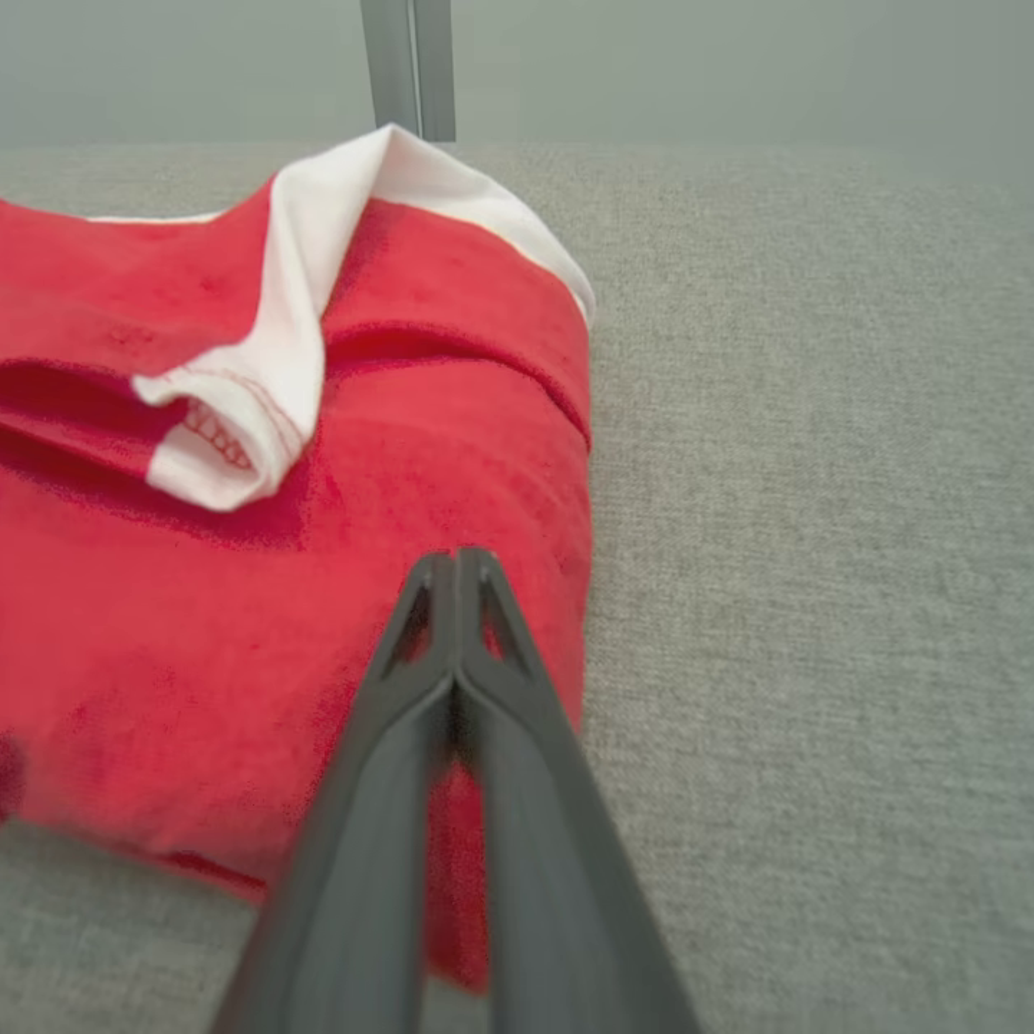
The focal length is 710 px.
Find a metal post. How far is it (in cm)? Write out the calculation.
Pixel: (407, 65)
Edges: (370, 72), (453, 70)
Span in pixels = √((453 − 370)² + (72 − 70)²) = 83 px
Actual span ≈ 7.2 cm
Distance from the camera = focal length × actual span ÷ span in pixels = 710 × 7.2 ÷ 83 = 61.6 cm
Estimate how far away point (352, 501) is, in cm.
11.3
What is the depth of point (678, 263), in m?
0.224
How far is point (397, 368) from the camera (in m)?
0.132
